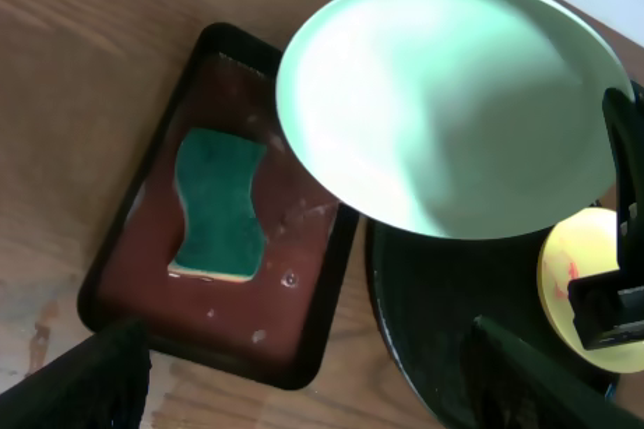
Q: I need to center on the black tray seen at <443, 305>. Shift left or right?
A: From what I can see, right.
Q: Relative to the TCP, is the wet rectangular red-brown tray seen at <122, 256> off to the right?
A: no
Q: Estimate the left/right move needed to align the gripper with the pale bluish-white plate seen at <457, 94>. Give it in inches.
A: I'd say 3.2 inches to the right.
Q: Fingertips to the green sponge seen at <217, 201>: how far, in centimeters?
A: Approximately 28.1 centimeters.
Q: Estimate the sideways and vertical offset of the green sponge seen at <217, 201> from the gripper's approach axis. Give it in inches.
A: The gripper should go 2.8 inches to the left and 4.1 inches down.
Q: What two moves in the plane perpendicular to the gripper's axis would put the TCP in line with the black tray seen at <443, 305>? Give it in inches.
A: In the gripper's own frame, pointing the fingers straight at the black tray seen at <443, 305> calls for a shift of 5.5 inches to the right and 9.7 inches down.
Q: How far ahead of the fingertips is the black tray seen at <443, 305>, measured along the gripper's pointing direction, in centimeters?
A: 28.8 centimeters forward.
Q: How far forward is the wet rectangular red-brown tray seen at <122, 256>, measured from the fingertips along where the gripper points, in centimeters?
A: That'd be 21.9 centimeters.
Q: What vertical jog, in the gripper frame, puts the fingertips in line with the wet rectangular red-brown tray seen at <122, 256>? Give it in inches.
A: Go 5.4 inches down.
